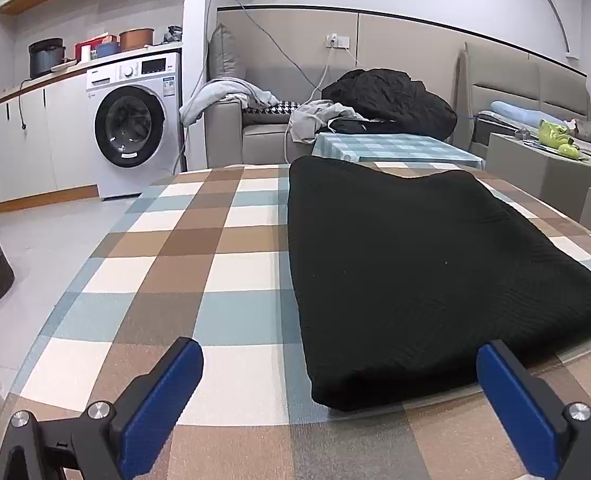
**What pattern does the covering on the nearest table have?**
It has a check pattern in brown, pale blue and white.

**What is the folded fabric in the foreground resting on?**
A table with a checked covering

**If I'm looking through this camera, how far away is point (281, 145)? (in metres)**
1.65 m.

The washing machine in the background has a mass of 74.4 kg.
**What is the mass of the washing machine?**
The washing machine has a mass of 74.4 kg.

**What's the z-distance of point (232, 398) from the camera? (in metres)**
0.18 m, roughly.

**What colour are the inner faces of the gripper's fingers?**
Blue

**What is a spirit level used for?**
A spirit level is used to check whether a surface is exactly horizontal or vertical.

